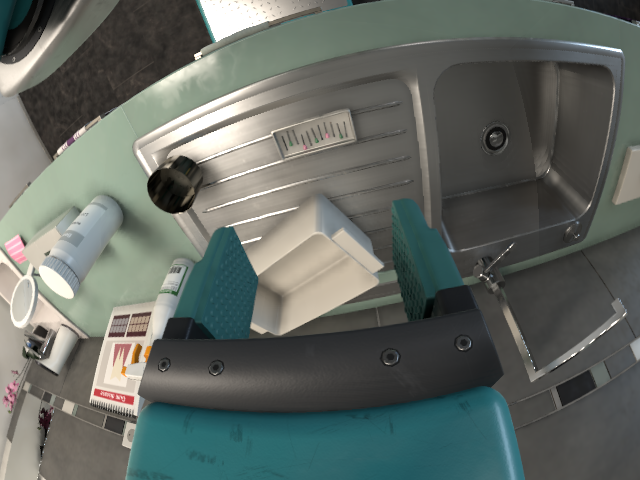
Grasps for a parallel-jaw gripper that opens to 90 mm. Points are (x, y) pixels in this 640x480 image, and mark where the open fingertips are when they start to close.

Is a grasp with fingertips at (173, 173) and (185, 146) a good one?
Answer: Yes

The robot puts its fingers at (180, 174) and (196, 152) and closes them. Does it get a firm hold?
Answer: Yes

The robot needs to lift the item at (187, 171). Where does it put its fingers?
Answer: [[165, 151], [207, 185]]

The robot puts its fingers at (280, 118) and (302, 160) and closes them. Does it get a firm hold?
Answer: Yes

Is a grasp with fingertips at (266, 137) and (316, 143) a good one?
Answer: No

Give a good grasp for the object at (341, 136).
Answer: [[306, 111], [321, 156]]

